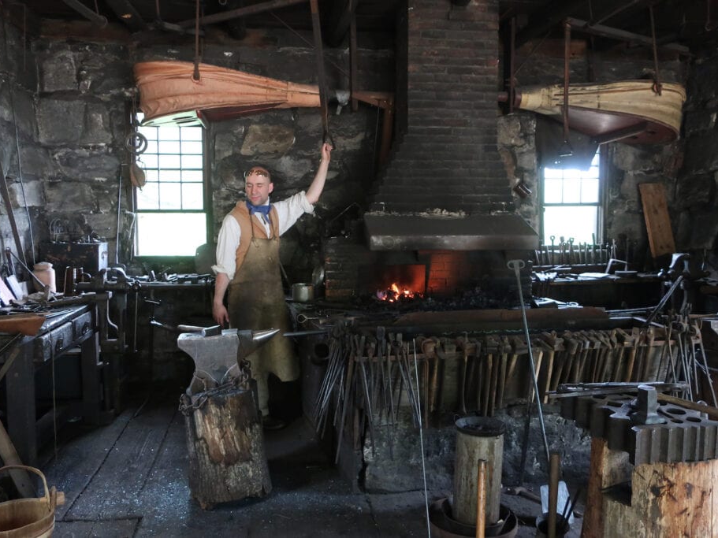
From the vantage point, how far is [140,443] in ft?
15.2

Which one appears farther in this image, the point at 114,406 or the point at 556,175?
the point at 556,175

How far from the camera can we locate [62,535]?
330 centimetres

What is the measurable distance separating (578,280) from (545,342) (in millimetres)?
2722

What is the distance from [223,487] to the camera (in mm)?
3571

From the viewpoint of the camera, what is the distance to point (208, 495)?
3563 millimetres

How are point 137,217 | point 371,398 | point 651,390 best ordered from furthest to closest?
1. point 137,217
2. point 371,398
3. point 651,390

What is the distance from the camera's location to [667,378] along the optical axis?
13.0 feet

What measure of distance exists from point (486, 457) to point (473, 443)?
0.09m

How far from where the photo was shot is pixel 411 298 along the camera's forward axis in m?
5.30

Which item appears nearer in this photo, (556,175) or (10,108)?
(10,108)

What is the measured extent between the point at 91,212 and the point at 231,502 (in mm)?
3462

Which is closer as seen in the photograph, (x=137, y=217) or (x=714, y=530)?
(x=714, y=530)

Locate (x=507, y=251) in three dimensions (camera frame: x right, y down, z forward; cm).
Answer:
(129, -15, 545)

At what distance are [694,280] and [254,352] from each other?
4.26 m

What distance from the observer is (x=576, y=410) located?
2.53 m

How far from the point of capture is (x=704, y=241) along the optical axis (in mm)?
6514

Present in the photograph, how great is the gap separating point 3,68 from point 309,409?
3687 mm

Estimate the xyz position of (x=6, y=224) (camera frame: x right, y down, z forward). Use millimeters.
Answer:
(-2783, -349, 5013)

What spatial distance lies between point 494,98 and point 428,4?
3.08 ft

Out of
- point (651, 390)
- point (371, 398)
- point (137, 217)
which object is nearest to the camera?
point (651, 390)

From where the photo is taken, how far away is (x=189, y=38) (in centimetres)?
587

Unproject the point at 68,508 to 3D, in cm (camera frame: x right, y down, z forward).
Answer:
(-165, 136, 360)
